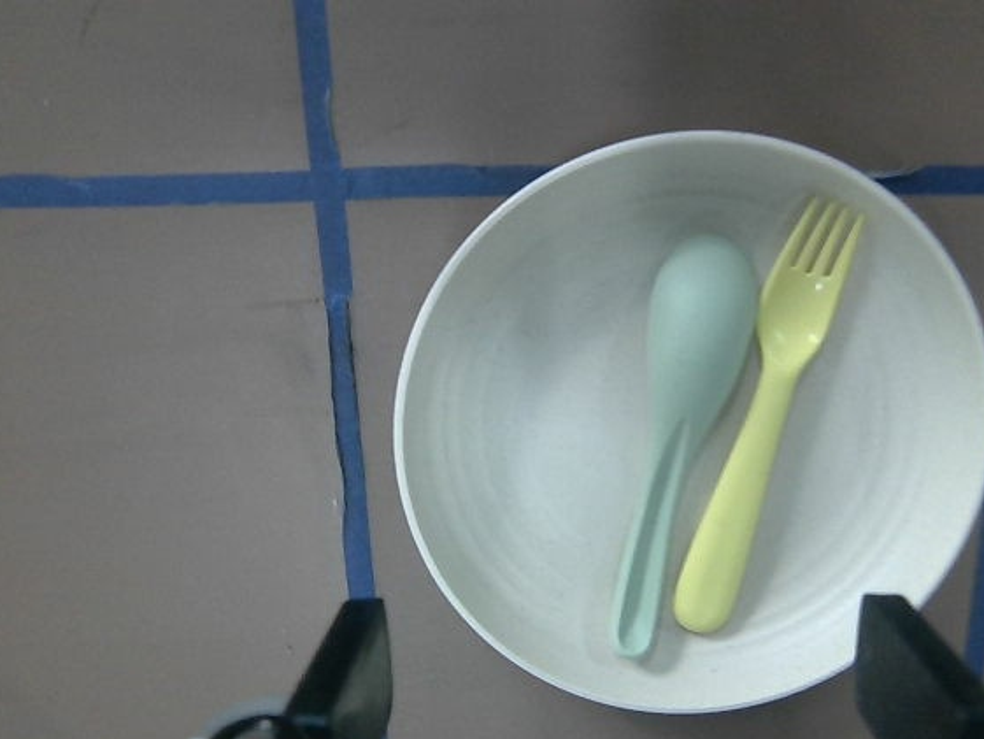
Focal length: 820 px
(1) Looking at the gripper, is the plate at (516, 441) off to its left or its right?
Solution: left
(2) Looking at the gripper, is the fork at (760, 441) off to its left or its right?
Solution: right
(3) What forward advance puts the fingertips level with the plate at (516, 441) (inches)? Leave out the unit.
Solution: 5.3
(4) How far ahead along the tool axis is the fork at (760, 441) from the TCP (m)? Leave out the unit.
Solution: 0.132
